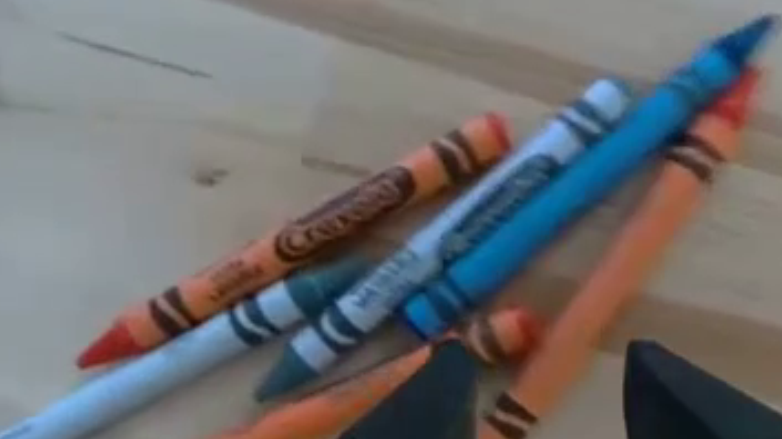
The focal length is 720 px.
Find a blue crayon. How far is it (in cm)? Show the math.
Pixel: (475, 278)
Opposite edges: (413, 329), (774, 18)
Size in pixels = √((774 - 413)² + (329 - 18)²) = 476 px
Real size ≈ 9.4 cm
Distance from the camera = focal length × real size / size in pixels = 720 × 9.4 / 476 = 14.2 cm
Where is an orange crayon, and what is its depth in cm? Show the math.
Pixel: (450, 160)
Opposite edges: (78, 359), (506, 130)
Size in pixels = √((506 - 78)² + (359 - 130)²) = 485 px
Real size ≈ 9.4 cm
Distance from the camera = focal length × real size / size in pixels = 720 × 9.4 / 485 = 14.0 cm
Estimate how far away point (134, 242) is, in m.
0.140
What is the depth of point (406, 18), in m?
0.142
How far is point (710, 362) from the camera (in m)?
0.143
